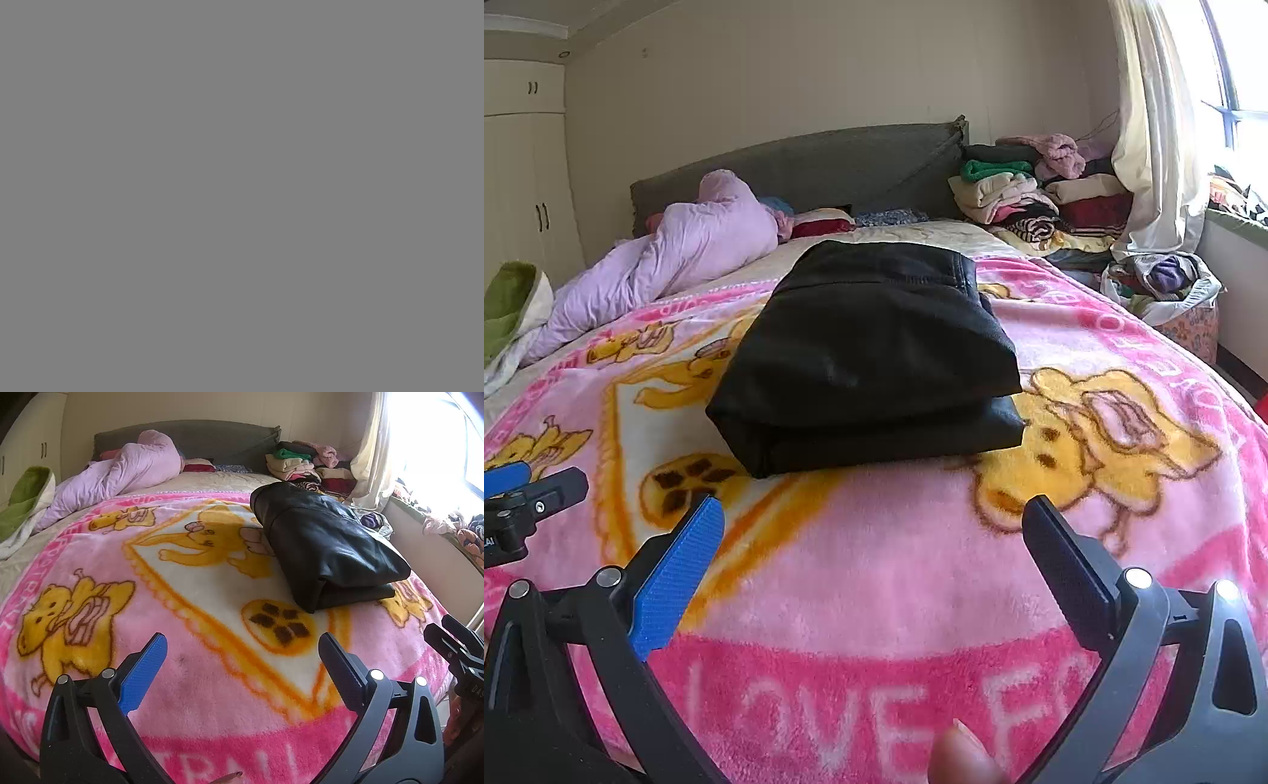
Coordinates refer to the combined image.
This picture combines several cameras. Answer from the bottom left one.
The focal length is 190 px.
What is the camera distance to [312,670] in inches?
6.28

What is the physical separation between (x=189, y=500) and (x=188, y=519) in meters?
0.158

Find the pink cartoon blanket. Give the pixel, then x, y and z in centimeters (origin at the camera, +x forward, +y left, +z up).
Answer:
[188, 676], at (14.2, 4.6, -7.9)

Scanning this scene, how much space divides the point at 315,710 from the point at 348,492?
202.4 centimetres

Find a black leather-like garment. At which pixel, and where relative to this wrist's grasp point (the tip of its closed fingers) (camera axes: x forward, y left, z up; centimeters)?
(327, 549), offset (7.2, -10.2, 7.6)

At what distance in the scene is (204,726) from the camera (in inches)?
4.33

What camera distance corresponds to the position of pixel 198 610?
0.672 feet

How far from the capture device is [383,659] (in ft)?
0.554

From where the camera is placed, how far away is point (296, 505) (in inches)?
10.88

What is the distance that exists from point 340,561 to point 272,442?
2.103m

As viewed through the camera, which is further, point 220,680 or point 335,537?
point 335,537

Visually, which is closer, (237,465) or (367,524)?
(367,524)

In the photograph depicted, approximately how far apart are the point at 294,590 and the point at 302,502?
0.161 metres

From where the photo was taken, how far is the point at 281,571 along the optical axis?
29.2 cm

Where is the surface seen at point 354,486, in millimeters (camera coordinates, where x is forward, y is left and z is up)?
(1493, -1175, 1019)

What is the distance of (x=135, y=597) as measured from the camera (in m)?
0.205

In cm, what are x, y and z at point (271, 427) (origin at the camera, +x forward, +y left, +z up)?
(158.0, -34.6, 183.0)

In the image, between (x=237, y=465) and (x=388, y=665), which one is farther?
(x=237, y=465)

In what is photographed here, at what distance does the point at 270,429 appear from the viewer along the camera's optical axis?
5.091ft
